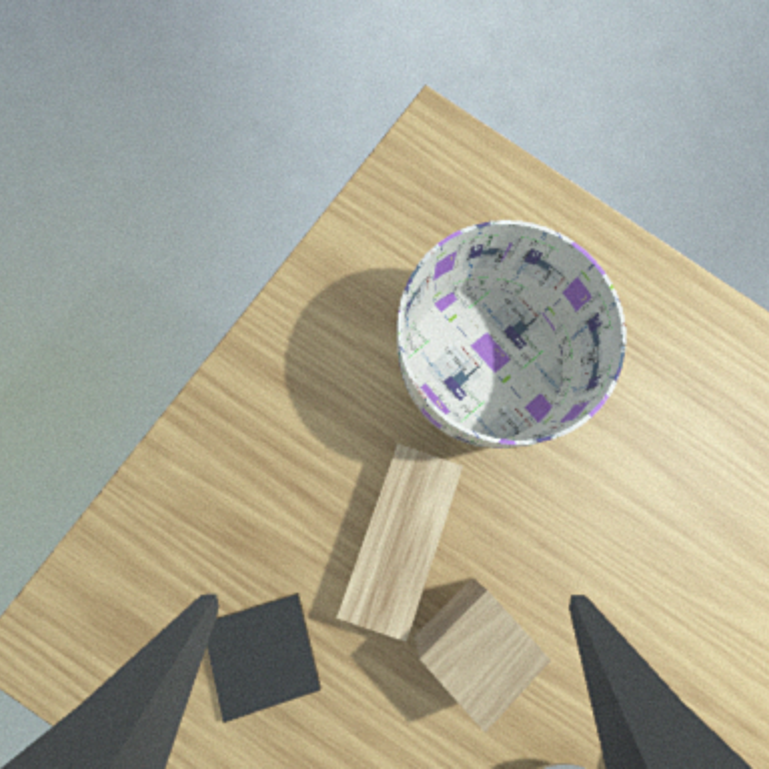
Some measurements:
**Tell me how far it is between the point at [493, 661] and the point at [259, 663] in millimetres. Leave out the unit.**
148

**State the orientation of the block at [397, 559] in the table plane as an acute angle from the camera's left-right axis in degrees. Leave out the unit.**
70

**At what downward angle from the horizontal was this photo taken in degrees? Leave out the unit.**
79

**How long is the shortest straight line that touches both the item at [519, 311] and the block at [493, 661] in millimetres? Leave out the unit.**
83

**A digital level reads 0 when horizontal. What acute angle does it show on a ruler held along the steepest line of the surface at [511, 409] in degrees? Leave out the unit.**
0

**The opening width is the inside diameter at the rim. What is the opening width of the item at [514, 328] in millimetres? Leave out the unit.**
129

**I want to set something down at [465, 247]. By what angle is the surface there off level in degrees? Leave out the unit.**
88

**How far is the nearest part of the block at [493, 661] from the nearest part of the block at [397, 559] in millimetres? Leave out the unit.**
7

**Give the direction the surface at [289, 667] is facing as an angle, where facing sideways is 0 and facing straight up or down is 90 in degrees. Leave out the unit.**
90

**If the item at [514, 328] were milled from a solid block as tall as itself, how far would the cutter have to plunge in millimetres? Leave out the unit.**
86

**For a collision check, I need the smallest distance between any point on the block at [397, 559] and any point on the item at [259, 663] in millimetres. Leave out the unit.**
23

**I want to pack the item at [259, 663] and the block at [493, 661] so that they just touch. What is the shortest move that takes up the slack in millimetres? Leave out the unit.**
65

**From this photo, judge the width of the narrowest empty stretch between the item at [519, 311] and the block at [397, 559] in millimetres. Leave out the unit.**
15

